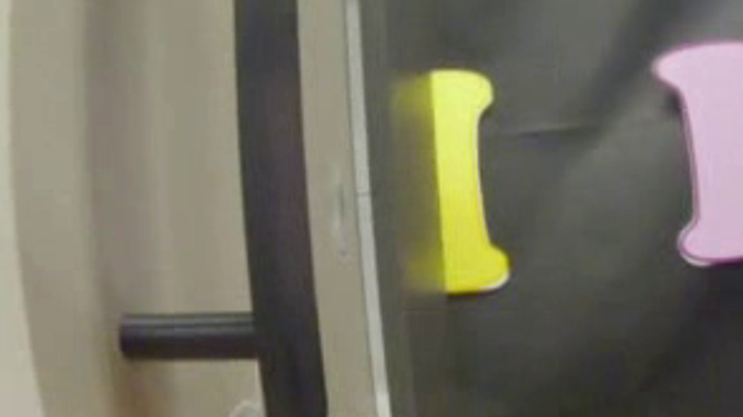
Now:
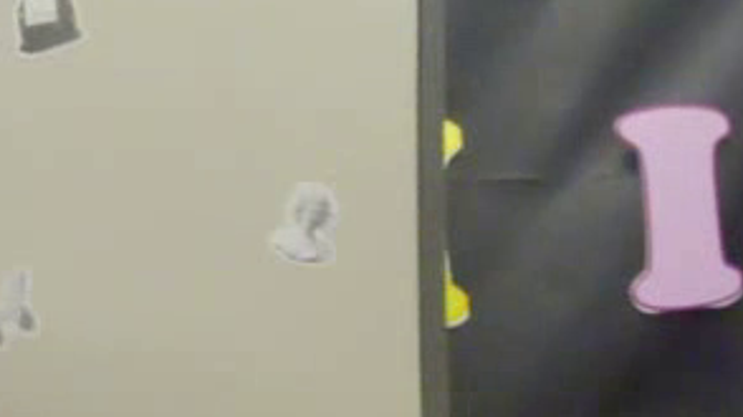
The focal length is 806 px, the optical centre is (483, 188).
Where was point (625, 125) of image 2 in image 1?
[664, 65]
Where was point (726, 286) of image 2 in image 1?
out of view
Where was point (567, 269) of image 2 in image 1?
[611, 222]
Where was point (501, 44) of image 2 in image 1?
out of view
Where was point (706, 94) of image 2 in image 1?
out of view
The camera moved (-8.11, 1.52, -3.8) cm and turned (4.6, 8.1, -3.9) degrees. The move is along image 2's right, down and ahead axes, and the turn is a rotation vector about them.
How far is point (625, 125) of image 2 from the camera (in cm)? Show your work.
Same point in image 1: (664, 65)
Lens distortion: too large to triangulate
Depth ≈ 91.2 cm
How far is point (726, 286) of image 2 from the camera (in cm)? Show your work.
Same point in image 1: out of view, so can't triangulate
Depth ≈ 88.9 cm
